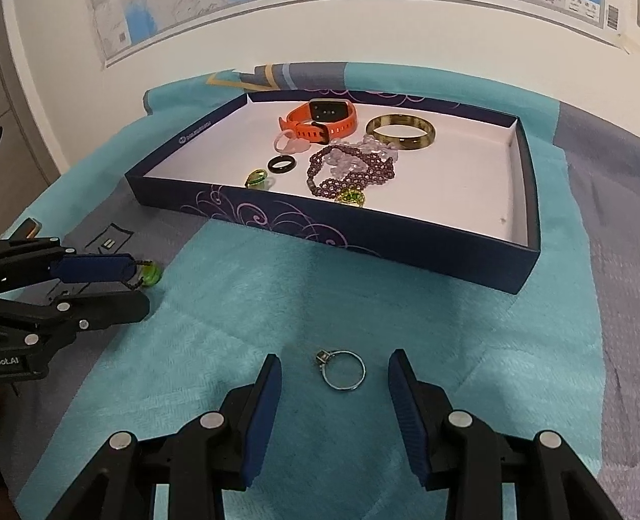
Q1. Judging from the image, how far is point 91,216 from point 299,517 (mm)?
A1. ~312mm

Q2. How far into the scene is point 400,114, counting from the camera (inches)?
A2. ~10.7in

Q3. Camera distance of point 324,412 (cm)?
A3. ~11.2cm

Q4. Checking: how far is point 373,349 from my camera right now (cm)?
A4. ~12.9cm

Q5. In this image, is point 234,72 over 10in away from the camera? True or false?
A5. true

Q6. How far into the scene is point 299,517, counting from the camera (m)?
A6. ~0.084m

